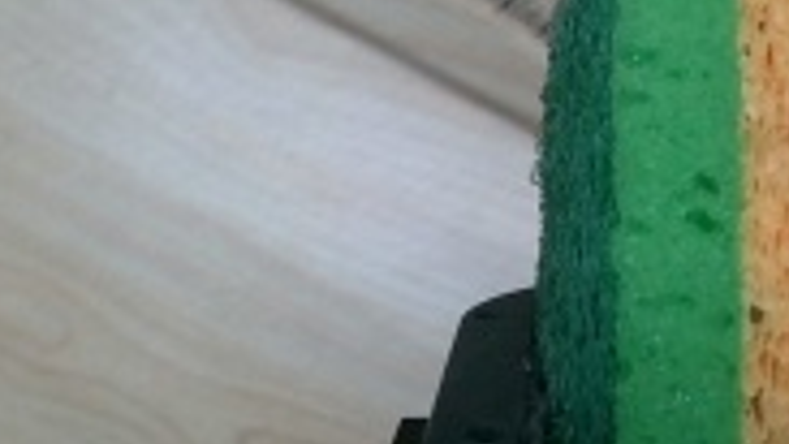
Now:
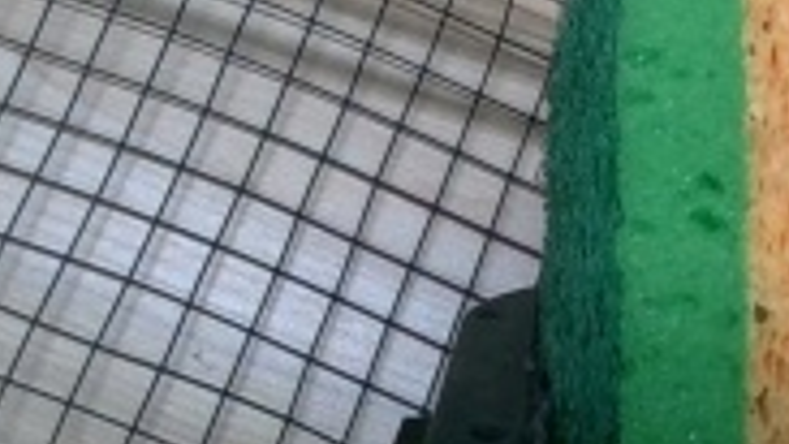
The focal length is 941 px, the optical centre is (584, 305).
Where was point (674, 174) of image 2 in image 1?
moved
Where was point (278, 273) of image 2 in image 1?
out of view
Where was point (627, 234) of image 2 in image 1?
moved
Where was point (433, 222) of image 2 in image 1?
out of view
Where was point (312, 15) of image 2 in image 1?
out of view
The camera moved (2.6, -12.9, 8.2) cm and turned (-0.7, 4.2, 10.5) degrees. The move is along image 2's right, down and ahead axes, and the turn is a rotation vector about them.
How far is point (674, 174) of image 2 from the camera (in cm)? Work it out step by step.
Match in image 1: it moved, so can't triangulate
Estimated depth ≈ 7.8 cm
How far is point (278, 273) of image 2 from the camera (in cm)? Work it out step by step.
Match in image 1: out of view, so can't triangulate
Estimated depth ≈ 18.6 cm
